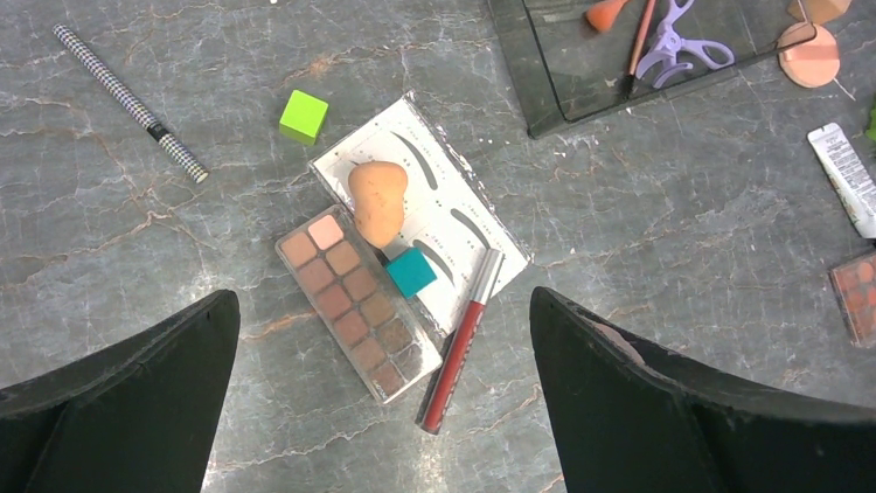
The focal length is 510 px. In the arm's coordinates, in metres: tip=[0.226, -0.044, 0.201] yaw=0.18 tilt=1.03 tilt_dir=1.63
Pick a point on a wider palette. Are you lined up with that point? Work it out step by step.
Wider palette: at (334, 265)
Where the gripper would land, going straight down: (328, 302)
Gap right in the image ≈ 0.004 m
Gap up in the image ≈ 0.024 m
Image right, in the arm's axes = (cos(yaw), sin(yaw)) = (cos(0.18), sin(0.18)) = (0.984, 0.179)
Image up, in the arm's axes = (-sin(yaw), cos(yaw)) = (-0.179, 0.984)
Move = gap right × image right + gap up × image up = 0.004 × (0.984, 0.179) + 0.024 × (-0.179, 0.984) = (0.000, 0.024) m
Target = tip + move = (0.226, -0.044) + (0.000, 0.024) = (0.226, -0.020) m
Length of the move = √(0.000² + 0.024²) = 0.024 m
Lined up (within 0.02 m)? 0.024 ≥ 0.02, so no
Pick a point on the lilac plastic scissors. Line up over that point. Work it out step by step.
Lilac plastic scissors: at (671, 43)
Where the gripper would land, going straight down: (328, 302)
Gap right in the image ≈ 0.263 m
Gap up in the image ≈ 0.197 m
Image right, in the arm's axes = (cos(yaw), sin(yaw)) = (cos(0.18), sin(0.18)) = (0.984, 0.179)
Image up, in the arm's axes = (-sin(yaw), cos(yaw)) = (-0.179, 0.984)
Move = gap right × image right + gap up × image up = 0.263 × (0.984, 0.179) + 0.197 × (-0.179, 0.984) = (0.224, 0.241) m
Target = tip + move = (0.226, -0.044) + (0.224, 0.241) = (0.450, 0.197) m
Length of the move = √(0.224² + 0.241²) = 0.329 m
Lined up before the move (within 0.02 m)? 0.329 ≥ 0.02, so no
